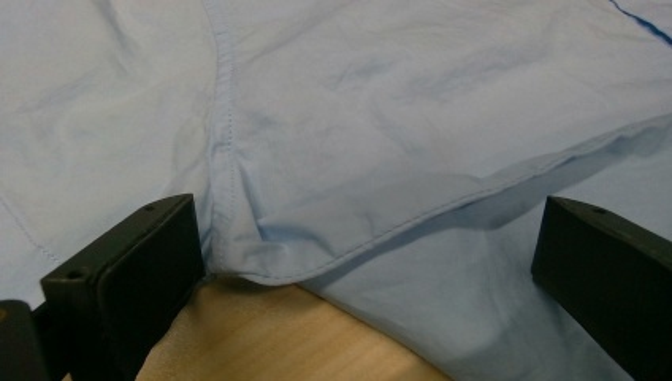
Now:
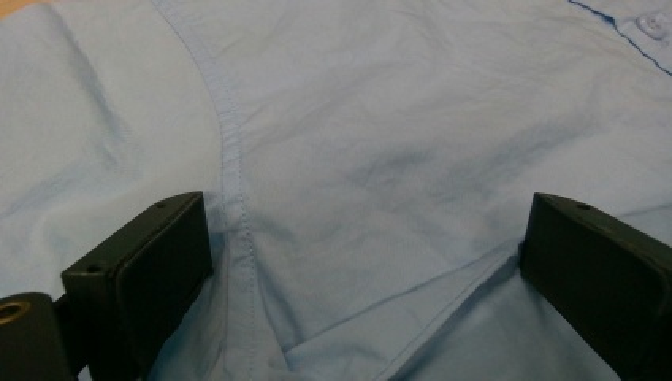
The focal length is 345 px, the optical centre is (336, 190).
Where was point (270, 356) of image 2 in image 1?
[235, 202]
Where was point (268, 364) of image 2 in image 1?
[233, 207]
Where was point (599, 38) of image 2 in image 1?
out of view
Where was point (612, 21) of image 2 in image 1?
out of view
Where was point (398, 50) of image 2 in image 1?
out of view
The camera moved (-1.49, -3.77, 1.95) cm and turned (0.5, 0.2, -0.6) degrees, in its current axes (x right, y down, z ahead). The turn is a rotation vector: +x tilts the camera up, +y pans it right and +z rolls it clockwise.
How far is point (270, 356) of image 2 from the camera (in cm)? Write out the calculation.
Match in image 1: (235, 202)
Lens distortion: small
Without the rotation = (235, 202) rotated by (-0.5, -0.2, 0.6) degrees = (234, 204)
Shift in y = 204 - 356 = -152 px
Pixels from centre = 204 - 190 = 14 px
Depth = (focal length * move down - pixels from centre * move ahead) / shift = (345 * (-3.77) - 14 * 1.95) / (-152) = (-1300.65 - 27.3) / (-152) = -1327.95 / (-152) = 8.7 cm
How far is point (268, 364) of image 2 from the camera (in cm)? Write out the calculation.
Match in image 1: (233, 207)
Lens distortion: small
Without the rotation = (233, 207) rotated by (-0.5, -0.2, 0.6) degrees = (231, 209)
Shift in y = 209 - 364 = -155 px
Pixels from centre = 209 - 190 = 19 px
Depth = (focal length * move down - pixels from centre * move ahead) / shift = (345 * (-3.77) - 19 * 1.95) / (-155) = (-1300.65 - 37.05) / (-155) = -1337.7 / (-155) = 8.6 cm
